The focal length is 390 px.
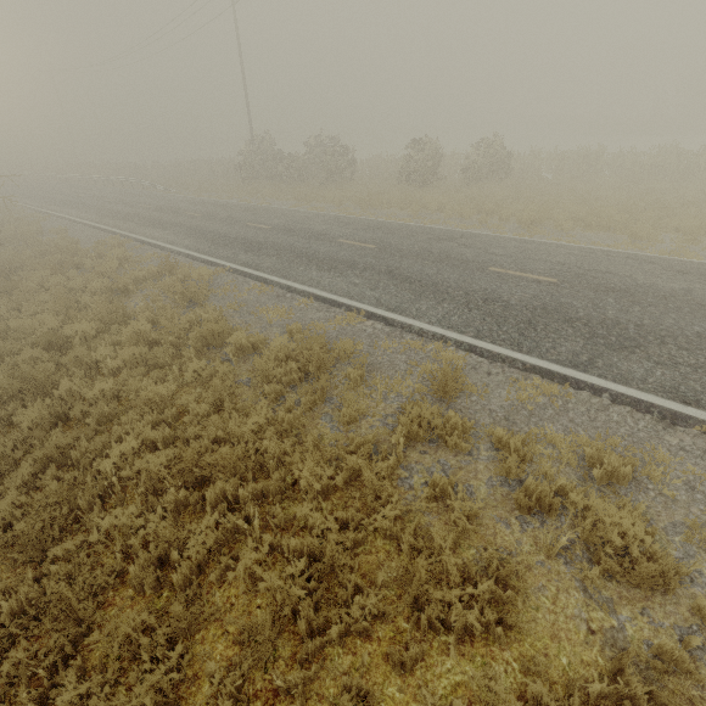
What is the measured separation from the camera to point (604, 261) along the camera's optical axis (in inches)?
425

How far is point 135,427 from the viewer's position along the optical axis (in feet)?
20.3

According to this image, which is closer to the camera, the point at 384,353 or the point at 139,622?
the point at 139,622

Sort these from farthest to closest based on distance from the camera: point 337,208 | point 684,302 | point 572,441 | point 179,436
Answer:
point 337,208 > point 684,302 > point 179,436 > point 572,441

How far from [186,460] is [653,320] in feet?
29.0

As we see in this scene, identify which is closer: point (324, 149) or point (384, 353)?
point (384, 353)

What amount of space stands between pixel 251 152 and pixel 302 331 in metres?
25.3

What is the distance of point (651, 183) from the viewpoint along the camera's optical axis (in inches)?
710

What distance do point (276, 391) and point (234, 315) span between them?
386 centimetres

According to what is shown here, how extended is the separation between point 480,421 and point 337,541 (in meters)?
3.00

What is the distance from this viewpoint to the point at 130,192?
30.3 m

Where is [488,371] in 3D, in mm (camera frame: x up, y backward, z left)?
(-337, -7176, -2481)

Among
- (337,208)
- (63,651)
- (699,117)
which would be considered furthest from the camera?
(699,117)

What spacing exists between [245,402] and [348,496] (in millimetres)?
2613

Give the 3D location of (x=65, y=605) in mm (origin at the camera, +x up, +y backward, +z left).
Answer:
(-2499, -3883, 2856)

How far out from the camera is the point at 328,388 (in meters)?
7.07

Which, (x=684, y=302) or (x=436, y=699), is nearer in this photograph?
(x=436, y=699)

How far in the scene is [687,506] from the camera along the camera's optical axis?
4.65 m

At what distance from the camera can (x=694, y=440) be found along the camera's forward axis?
547 centimetres

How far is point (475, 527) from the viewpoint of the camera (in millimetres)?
4436

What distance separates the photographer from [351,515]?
4.77 metres

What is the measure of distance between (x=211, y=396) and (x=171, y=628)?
3676 millimetres
